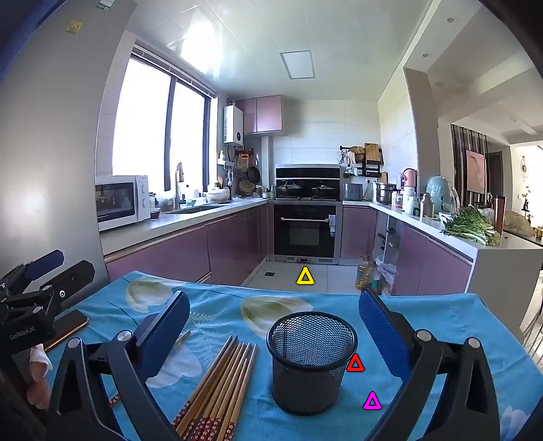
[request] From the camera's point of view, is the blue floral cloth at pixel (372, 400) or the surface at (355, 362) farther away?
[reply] the surface at (355, 362)
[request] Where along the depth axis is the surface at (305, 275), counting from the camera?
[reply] 2.23 m
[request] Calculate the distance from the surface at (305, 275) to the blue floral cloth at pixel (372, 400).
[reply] 2.09 m
